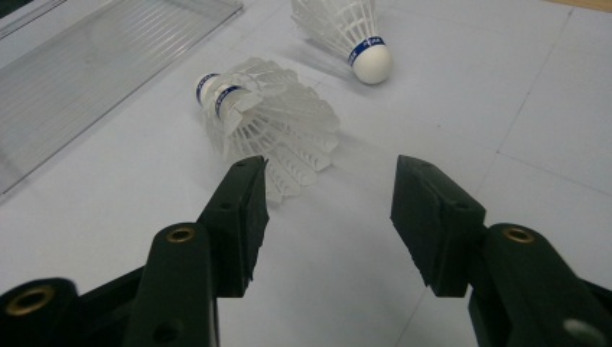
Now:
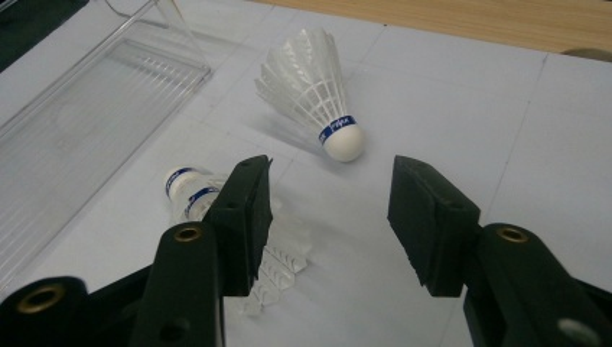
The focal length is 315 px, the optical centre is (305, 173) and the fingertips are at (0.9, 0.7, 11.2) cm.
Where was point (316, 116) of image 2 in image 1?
[349, 35]
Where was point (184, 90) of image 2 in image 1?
[214, 22]
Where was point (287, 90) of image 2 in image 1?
[324, 8]
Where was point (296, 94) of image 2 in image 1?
[332, 12]
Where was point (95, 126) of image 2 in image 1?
[126, 47]
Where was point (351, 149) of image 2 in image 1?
[378, 71]
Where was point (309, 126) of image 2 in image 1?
[340, 47]
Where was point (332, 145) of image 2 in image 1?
[361, 65]
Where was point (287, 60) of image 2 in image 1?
out of view
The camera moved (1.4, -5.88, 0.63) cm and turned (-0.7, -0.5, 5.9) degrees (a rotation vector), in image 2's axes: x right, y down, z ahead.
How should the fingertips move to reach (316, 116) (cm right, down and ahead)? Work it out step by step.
Same point in image 1: (349, 35)
Lens distortion: small
With the camera's turn undone = (349, 35) rotated by (0.7, 0.5, -5.9) degrees = (337, 26)
Disparity in y = 26 − 116 = -90 px
Pixels from centre = 26 − 173 = -147 px
Depth = (focal length × move down − pixels from centre × move ahead) / disparity = (315 × (-5.88) − (-147) × 0.63) / (-90) = (-1852.2 − (-92.61)) / (-90) = -1759.59 / (-90) = 19.6 cm
Right of the camera = (x − centre x) × depth / focal length = (316 − 305) × 19.6 / 315 = 0.7 cm
Down from the camera = (y − centre y) × depth / focal length = (116 − 173) × 19.6 / 315 = -3.5 cm
From the fingertips = (right, down, depth) − fingertips = (0.7, -3.5, 19.6) − (0.9, 0.7, 11.2) = (-0.2, -4.2, 8.4) cm
If I closed now, would that point be between the fingertips? no
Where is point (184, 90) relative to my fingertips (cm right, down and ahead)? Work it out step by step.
Same point in image 1: (214, 22)
Lens distortion: small
With the camera's turn undone = (214, 22) rotated by (0.7, 0.5, -5.9) degrees = (201, 28)
Disparity in y = 28 − 90 = -62 px
Pixels from centre = 28 − 173 = -145 px
Depth = (focal length × move down − pixels from centre × move ahead) / disparity = (315 × (-5.88) − (-145) × 0.63) / (-62) = (-1852.2 − (-91.35)) / (-62) = -1760.85 / (-62) = 28.4 cm
Right of the camera = (x − centre x) × depth / focal length = (184 − 305) × 28.4 / 315 = -10.9 cm
Down from the camera = (y − centre y) × depth / focal length = (90 − 173) × 28.4 / 315 = -7.5 cm
From the fingertips = (right, down, depth) − fingertips = (-10.9, -7.5, 28.4) − (0.9, 0.7, 11.2) = (-11.8, -8.2, 17.2) cm
If I closed now, would that point be between the fingertips? no
